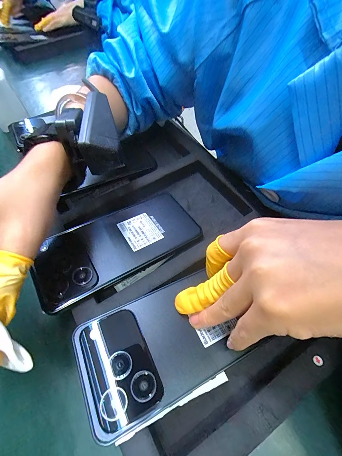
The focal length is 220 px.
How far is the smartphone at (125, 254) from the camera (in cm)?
22.3
